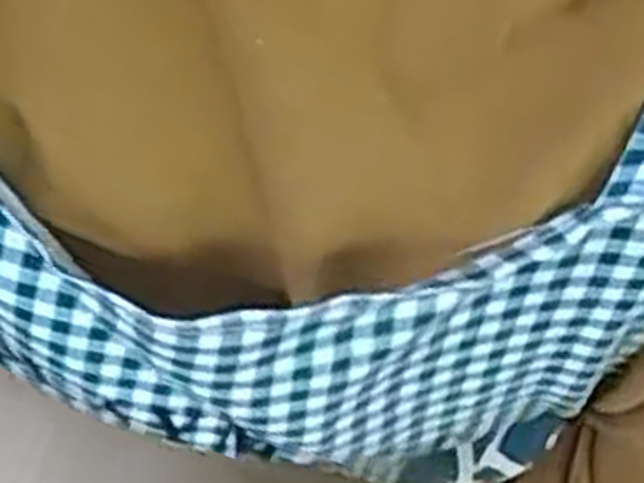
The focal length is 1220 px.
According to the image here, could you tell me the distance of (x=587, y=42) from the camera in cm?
24.3

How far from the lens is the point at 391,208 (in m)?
0.278

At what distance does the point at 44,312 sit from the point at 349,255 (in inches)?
2.93

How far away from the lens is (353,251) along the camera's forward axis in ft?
0.930

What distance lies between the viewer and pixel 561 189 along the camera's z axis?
0.267 m

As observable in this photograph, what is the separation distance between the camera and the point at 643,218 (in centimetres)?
27.1

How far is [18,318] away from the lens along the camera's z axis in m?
0.296

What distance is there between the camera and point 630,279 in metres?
0.289

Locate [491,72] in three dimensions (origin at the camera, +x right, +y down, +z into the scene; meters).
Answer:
(0.035, -0.034, 0.254)

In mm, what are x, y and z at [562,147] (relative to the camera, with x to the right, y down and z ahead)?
(51, -20, 261)

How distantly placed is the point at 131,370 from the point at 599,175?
12.7 centimetres

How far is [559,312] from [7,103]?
13.9 cm

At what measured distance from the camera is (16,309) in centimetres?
29.3

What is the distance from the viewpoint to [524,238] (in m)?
0.270

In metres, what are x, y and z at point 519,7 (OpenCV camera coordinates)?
(0.038, -0.045, 0.243)
